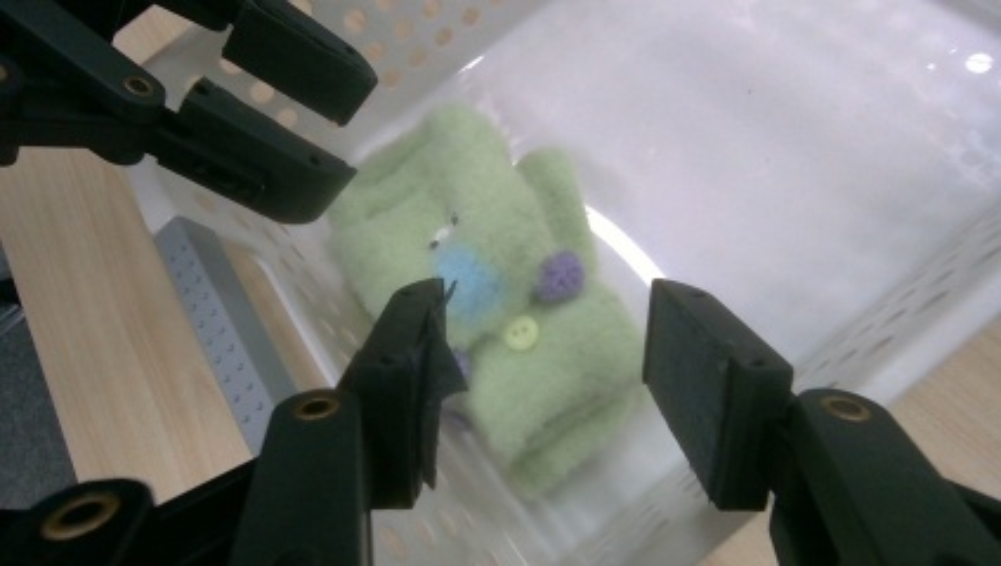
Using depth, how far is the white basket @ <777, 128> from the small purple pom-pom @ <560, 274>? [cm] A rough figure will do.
12

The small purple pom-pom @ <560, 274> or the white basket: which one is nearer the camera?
small purple pom-pom

